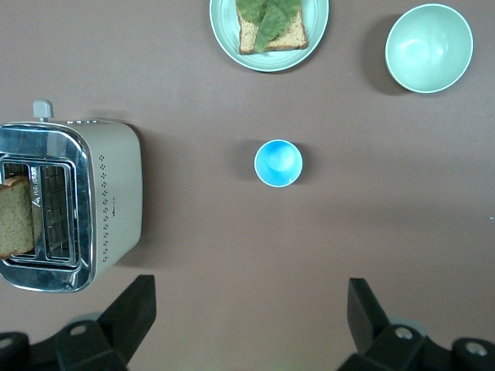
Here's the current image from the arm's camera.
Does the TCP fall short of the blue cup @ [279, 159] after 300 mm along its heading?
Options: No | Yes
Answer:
Yes
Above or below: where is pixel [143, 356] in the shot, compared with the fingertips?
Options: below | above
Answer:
below
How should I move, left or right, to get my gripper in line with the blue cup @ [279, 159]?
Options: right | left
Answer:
right
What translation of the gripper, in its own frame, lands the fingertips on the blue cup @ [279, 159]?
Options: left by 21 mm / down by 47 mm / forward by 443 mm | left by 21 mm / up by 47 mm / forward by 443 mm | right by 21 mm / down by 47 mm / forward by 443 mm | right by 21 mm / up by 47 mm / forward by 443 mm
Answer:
right by 21 mm / up by 47 mm / forward by 443 mm
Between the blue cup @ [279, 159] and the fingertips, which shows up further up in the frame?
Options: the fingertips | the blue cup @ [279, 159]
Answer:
the blue cup @ [279, 159]
